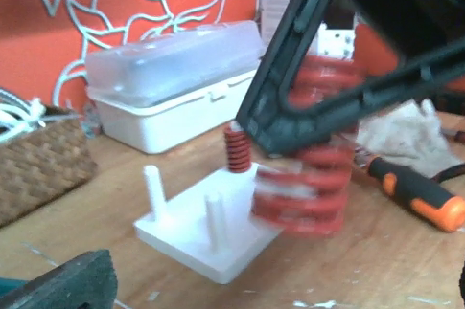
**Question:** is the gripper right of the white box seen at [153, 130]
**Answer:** Yes.

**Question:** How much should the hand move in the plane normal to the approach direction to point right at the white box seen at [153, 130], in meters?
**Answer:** Aligning the claw with the white box seen at [153, 130] in the gripper's own frame takes 0.182 meters to the left and 0.140 meters down.

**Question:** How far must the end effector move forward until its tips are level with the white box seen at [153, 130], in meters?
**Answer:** 0.385 meters in the pointing direction.

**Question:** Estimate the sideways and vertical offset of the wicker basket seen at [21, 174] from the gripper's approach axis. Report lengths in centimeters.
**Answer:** Shift 27.6 centimeters to the left and 13.0 centimeters down.

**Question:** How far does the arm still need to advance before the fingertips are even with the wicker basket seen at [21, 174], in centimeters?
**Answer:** Something like 25.4 centimeters.

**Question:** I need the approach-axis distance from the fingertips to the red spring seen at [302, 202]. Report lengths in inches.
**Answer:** 0.4 inches more.

